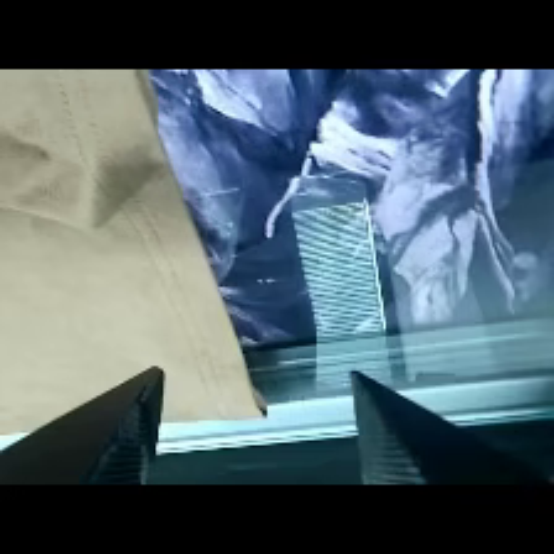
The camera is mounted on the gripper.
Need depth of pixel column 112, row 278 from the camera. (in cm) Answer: about 25 centimeters
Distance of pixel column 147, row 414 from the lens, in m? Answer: about 0.15 meters
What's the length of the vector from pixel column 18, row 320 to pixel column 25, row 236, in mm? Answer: about 57 millimeters
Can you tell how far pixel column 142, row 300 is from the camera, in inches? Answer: about 10 inches
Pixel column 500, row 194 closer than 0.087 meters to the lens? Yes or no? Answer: no
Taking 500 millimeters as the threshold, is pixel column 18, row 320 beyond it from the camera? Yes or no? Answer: no
